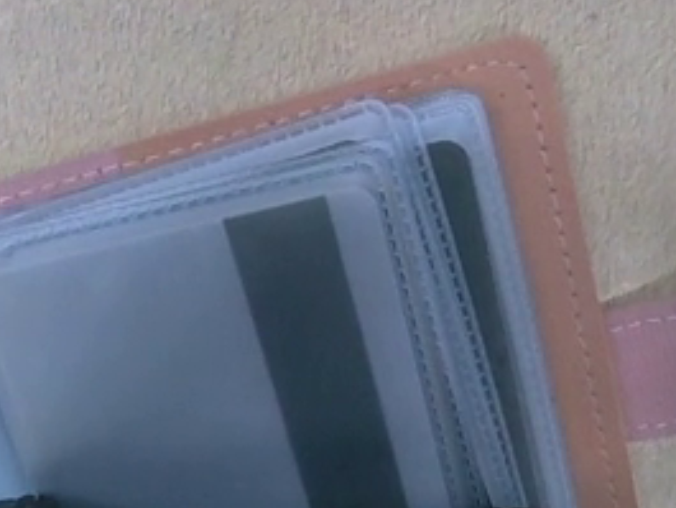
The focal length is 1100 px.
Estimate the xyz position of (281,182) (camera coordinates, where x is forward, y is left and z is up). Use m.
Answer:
(0.133, 0.007, 0.008)

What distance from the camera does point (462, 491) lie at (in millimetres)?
144

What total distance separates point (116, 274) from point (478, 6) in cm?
5.9

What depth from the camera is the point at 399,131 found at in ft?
0.43

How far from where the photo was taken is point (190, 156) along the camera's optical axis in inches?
5.38

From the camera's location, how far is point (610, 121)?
5.99 inches

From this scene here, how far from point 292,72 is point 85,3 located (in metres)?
0.03

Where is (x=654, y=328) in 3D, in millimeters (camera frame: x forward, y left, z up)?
(158, -46, -11)

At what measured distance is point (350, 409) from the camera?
141mm

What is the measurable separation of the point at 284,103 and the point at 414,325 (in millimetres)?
34

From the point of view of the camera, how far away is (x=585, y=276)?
6.16 inches

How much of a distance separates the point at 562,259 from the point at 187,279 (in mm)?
54

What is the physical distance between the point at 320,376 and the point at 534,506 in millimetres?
35

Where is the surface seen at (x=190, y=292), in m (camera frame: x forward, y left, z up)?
(0.137, 0.019, -0.005)

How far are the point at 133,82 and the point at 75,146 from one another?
0.01 metres

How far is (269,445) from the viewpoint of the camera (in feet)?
0.47

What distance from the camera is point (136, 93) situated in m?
0.15

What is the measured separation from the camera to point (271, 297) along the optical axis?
137 millimetres
